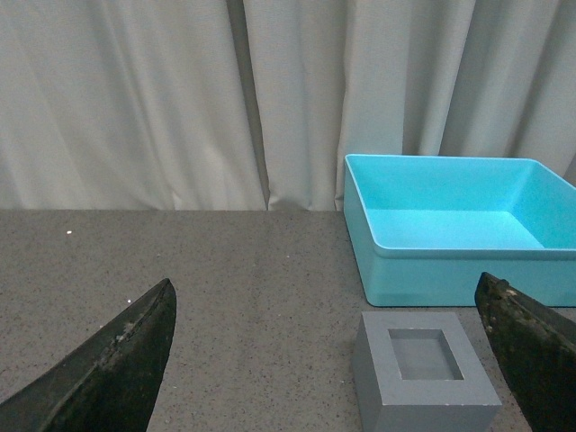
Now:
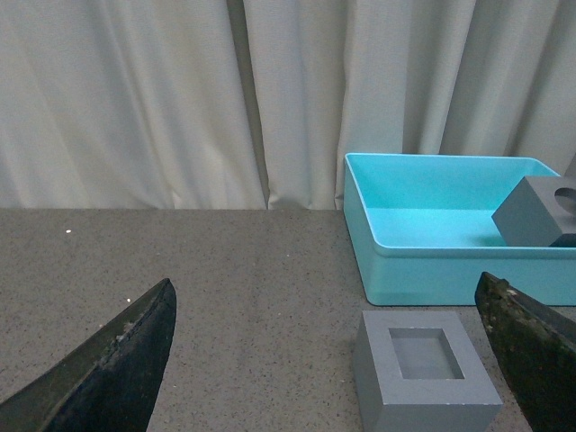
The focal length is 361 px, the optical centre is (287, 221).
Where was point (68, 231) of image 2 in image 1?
[69, 232]
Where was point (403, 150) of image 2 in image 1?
[403, 151]
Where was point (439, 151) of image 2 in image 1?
[439, 152]
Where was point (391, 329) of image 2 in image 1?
[390, 330]
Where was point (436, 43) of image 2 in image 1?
[435, 45]
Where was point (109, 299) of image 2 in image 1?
[109, 300]
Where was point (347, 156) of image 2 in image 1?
[347, 157]
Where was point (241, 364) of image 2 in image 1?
[241, 364]
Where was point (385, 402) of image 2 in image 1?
[384, 403]
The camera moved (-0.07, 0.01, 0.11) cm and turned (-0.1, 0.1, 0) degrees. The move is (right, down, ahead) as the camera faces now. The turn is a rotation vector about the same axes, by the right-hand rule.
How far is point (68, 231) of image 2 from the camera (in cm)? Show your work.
In image 1: (69, 232)
Lens distortion: small
With the camera's turn undone = (69, 232) rotated by (0.1, -0.1, 0) degrees = (68, 231)
Shift in x = 68 - 68 = 0 px, too small to triangulate
Depth by eye ≈ 55.4 cm
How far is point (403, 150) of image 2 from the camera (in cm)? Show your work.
In image 1: (403, 151)
Lens distortion: small
With the camera's turn undone = (403, 151) rotated by (0.1, -0.1, 0) degrees = (402, 150)
Shift in x = 402 - 403 = -1 px, too small to triangulate
Depth by eye ≈ 58.8 cm
